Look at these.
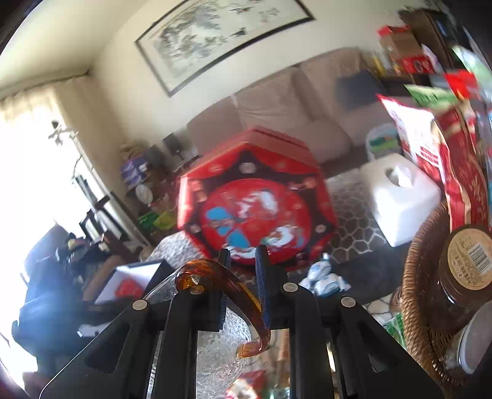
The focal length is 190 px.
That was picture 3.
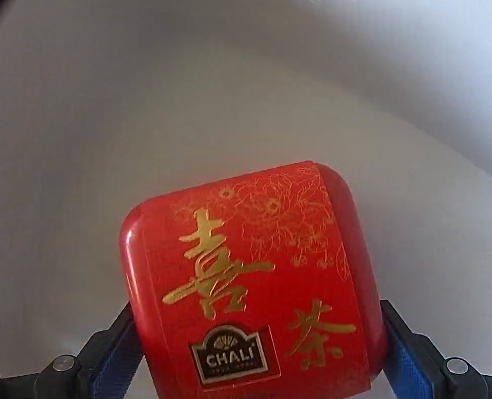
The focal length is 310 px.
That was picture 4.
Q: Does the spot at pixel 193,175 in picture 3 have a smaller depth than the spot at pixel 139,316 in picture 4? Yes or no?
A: no
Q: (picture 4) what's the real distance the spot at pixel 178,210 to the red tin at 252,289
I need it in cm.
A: 3.2 cm
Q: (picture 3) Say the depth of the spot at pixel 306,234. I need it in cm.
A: 31.6 cm
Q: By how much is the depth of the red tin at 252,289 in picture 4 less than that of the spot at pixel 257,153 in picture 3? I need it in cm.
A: 16.5 cm
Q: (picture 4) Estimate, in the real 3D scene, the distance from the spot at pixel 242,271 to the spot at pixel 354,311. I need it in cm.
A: 3.5 cm
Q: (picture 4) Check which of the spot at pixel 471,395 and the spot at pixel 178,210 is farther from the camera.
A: the spot at pixel 178,210
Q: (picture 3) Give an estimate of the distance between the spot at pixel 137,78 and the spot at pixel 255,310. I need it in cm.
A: 264.5 cm
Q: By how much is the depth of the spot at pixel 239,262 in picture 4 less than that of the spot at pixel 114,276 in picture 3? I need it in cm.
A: 44.1 cm
